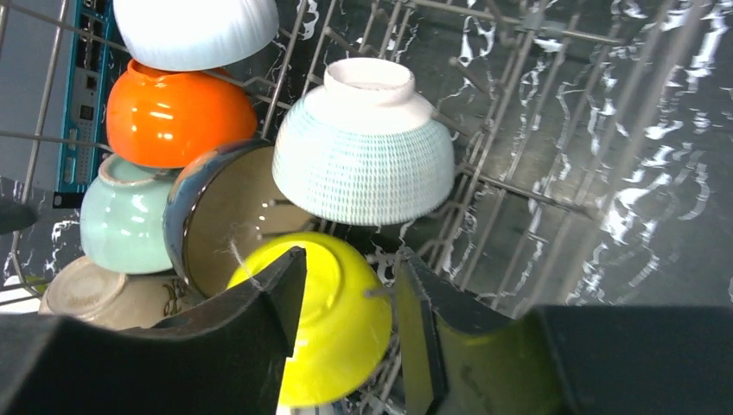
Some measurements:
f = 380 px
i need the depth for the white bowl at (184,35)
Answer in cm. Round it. 25 centimeters.
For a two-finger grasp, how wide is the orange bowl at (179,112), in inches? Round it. 3 inches.
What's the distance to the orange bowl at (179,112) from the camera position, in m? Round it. 0.27 meters.
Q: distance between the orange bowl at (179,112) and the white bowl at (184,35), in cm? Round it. 5 centimeters.
